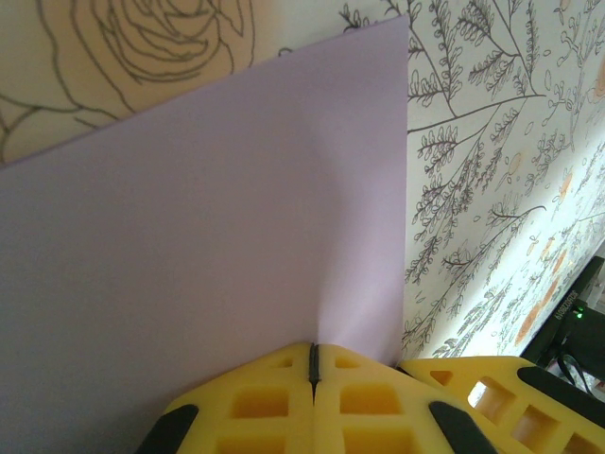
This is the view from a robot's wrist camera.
Q1. So how far away from us is pixel (268, 309) in this picture?
Options: 6.4 inches | 4.4 inches | 3.0 inches
A1. 3.0 inches

Q2. Given pixel (367, 264) and pixel (504, 307), return the one closer to the camera.
Options: pixel (504, 307) | pixel (367, 264)
A2. pixel (367, 264)

Q3. Please tell me the depth of pixel (251, 88) as seen from the camera.
Options: 4.1 inches | 7.5 inches | 2.2 inches
A3. 2.2 inches

Q4. Give me the range from the camera to pixel (364, 64).
Options: 2.7 inches | 7.7 inches | 4.6 inches
A4. 2.7 inches

Q5. I'm wondering how far pixel (504, 307) is from pixel (367, 264).
Options: 11.4 inches | 6.6 inches
A5. 6.6 inches

Q6. Report the point-to-point distance between pixel (336, 333) and pixel (73, 197).
Options: 2.9 inches | 4.1 inches
A6. 2.9 inches

Q7. Compare the depth of pixel (73, 197) and pixel (336, 333); which is closer to the camera?
Options: pixel (336, 333) | pixel (73, 197)
A7. pixel (73, 197)

Q8. how far between pixel (268, 309) and pixel (364, 64)
Options: 4.3 inches | 2.1 inches | 9.1 inches | 19.0 inches
A8. 2.1 inches

